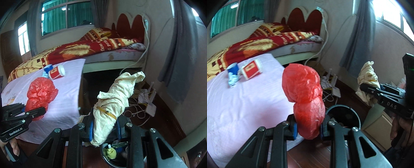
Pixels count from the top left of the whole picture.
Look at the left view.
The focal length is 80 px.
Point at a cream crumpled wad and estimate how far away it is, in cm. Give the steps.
Location: (116, 98)
Edges: (97, 95), (123, 112)
Size in the image = sqrt((123 - 97)^2 + (112 - 95)^2) = 31 px
Actual size ≈ 3.6 cm
Distance = focal length * actual size / size in the image = 80 * 3.6 / 31 = 9.3 cm
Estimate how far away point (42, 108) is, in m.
0.127
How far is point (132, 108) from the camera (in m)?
0.730
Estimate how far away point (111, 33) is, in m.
1.188
